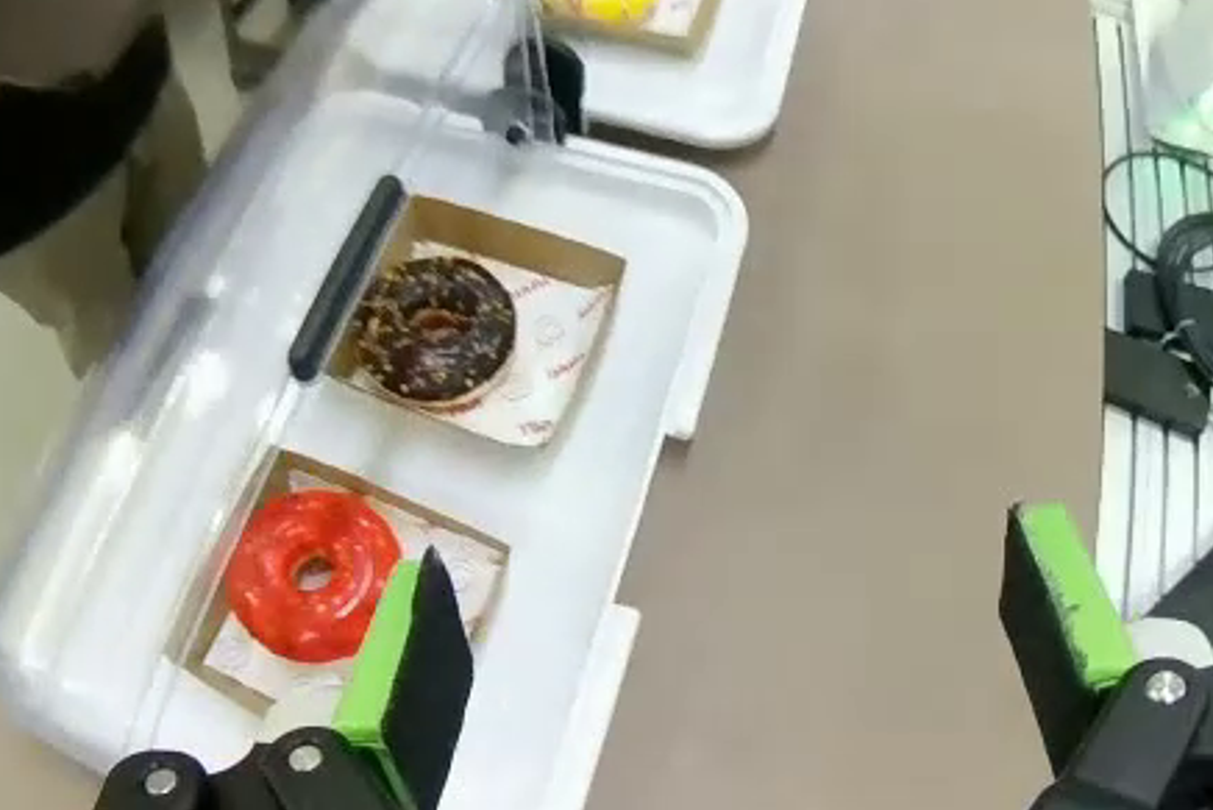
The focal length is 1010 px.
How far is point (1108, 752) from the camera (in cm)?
8.7
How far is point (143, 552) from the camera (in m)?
0.332
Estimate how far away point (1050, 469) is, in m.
0.557
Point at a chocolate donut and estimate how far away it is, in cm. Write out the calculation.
Pixel: (435, 327)
Opposite edges: (379, 384), (489, 274)
Apparent size = √((489 - 379)² + (384 - 274)²) = 156 px
Actual size ≈ 8.9 cm
Distance from the camera = focal length × actual size / apparent size = 1010 × 8.9 / 156 = 57.6 cm
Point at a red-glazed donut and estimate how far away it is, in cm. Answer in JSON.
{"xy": [318, 533], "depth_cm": 47.9}
